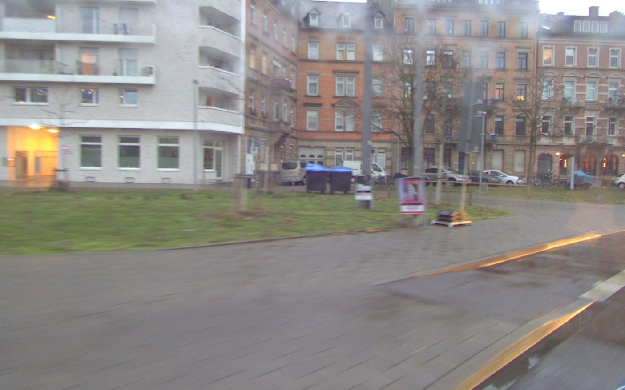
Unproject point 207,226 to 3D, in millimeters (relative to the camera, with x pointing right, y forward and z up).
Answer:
(-2267, 9341, -648)

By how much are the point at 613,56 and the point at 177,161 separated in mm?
49051

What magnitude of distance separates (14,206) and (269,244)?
8803 mm

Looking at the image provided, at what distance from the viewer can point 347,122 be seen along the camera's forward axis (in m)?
47.7

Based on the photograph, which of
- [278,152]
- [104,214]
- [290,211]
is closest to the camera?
[104,214]

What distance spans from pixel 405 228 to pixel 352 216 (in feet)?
7.20

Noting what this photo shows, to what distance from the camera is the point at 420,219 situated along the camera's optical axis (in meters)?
11.4

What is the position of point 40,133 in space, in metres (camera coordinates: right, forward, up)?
(-22.23, 33.94, 4.81)

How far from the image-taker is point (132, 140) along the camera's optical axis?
114 feet

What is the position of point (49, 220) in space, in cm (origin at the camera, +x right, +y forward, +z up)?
(-614, 977, -58)

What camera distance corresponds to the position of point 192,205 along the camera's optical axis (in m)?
14.2

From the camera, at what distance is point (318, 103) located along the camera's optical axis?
153 ft

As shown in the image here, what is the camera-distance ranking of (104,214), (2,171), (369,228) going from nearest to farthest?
(369,228)
(104,214)
(2,171)

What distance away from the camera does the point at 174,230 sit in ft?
28.5

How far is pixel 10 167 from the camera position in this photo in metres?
29.6

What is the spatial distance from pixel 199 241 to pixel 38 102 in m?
28.5

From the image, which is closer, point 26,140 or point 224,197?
point 224,197

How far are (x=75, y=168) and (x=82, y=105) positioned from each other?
169 inches

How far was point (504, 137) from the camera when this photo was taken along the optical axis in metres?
50.3

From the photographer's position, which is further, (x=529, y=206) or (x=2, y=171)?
(x=2, y=171)

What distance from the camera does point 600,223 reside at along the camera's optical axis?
14109 mm

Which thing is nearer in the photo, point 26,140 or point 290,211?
point 290,211

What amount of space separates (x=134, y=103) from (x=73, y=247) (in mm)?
26137
